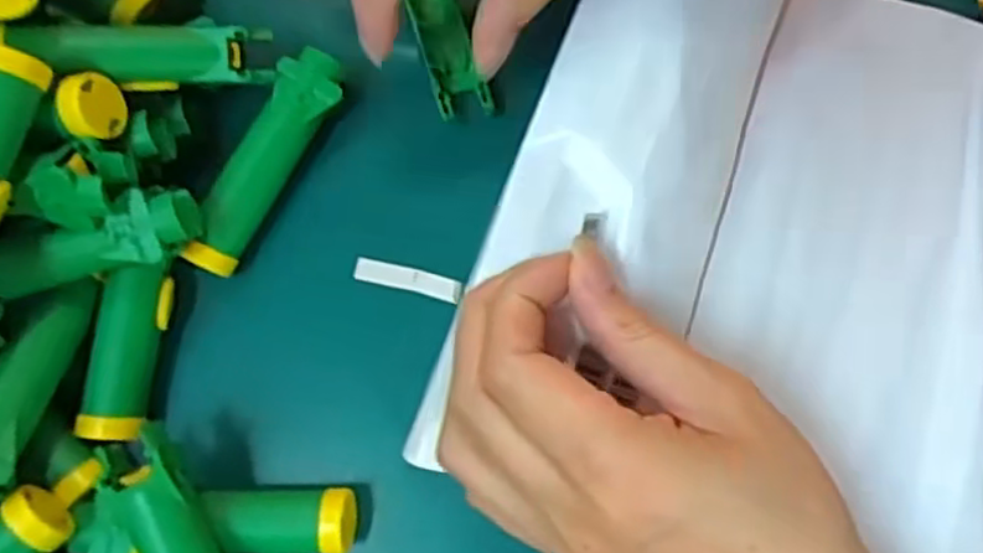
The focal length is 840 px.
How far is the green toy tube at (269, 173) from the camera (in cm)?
28.2
